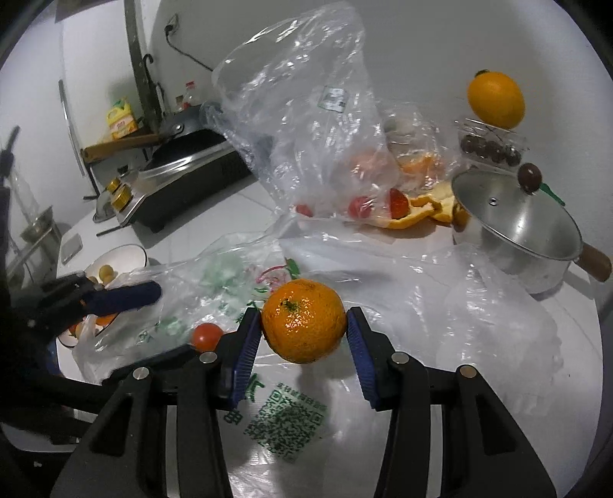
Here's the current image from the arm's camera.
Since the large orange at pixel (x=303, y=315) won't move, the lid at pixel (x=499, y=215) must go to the left in the image to meet it.
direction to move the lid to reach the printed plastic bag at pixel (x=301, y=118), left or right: left
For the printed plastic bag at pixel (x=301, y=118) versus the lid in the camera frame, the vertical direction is up.
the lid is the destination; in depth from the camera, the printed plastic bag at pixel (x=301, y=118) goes closer
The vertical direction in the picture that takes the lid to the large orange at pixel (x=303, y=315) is down.
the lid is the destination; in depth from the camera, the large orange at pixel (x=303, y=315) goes farther
